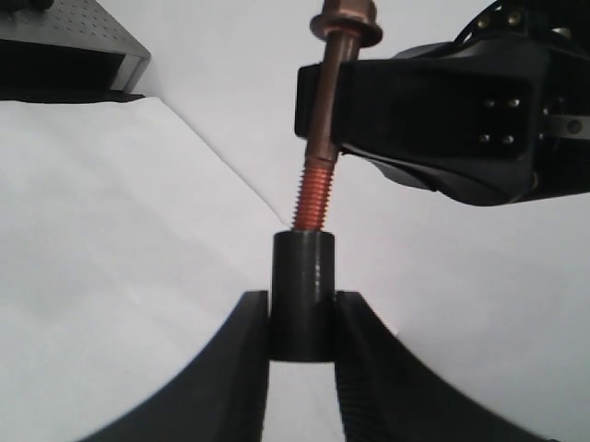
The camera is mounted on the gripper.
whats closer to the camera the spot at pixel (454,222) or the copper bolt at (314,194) the copper bolt at (314,194)
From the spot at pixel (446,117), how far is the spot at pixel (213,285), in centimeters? around 44.0 centimeters
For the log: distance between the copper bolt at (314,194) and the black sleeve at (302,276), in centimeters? around 2.2 centimeters
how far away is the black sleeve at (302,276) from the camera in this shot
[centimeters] around 11.4 centimeters
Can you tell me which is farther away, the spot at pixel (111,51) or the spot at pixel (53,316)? the spot at pixel (111,51)
